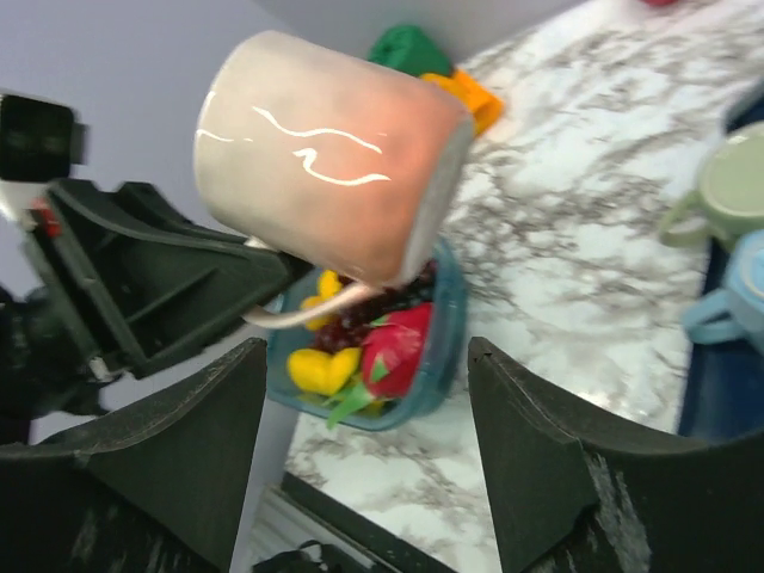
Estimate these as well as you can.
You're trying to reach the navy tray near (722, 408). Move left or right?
right
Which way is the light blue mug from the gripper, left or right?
right
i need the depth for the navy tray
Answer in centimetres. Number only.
35.5
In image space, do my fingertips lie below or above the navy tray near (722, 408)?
above
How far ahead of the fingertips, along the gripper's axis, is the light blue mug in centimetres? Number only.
9.6
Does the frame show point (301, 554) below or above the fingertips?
below
